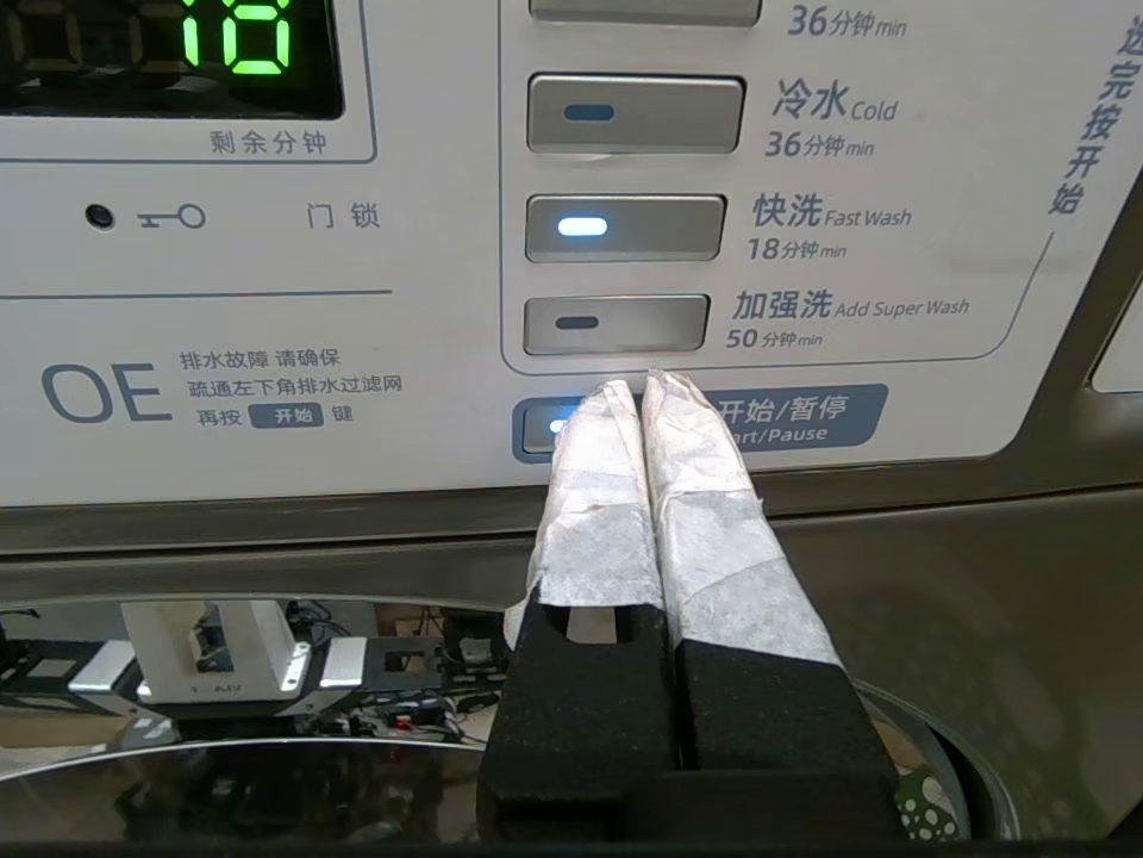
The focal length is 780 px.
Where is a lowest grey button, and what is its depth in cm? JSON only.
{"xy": [616, 323], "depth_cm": 12.6}
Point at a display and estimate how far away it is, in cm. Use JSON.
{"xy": [76, 57], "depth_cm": 9.4}
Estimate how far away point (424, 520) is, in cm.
14.3
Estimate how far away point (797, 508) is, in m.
0.163
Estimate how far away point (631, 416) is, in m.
0.115
